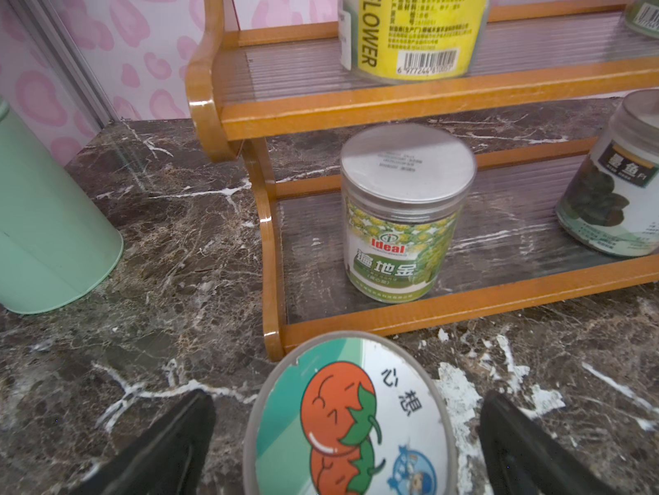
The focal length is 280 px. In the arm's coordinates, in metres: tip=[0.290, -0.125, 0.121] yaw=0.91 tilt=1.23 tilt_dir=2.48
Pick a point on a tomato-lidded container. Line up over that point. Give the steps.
Tomato-lidded container: at (351, 429)
Spot straight below the gripper: (345, 422)
Gap right in the image ≈ 0.003 m
Gap up in the image ≈ -0.003 m
Image right, in the arm's axes = (cos(yaw), sin(yaw)) = (cos(0.91), sin(0.91)) = (0.614, 0.790)
Image up, in the arm's axes = (-sin(yaw), cos(yaw)) = (-0.790, 0.614)
Move = gap right × image right + gap up × image up = 0.003 × (0.614, 0.790) + (-0.003) × (-0.790, 0.614) = (0.004, 0.001) m
Goal = tip + move = (0.290, -0.125) + (0.004, 0.001) = (0.294, -0.124) m
Distance to move = √(0.004² + 0.001²) = 0.004 m
Lined up before the move (within 0.02 m)? 0.004 < 0.02, so yes
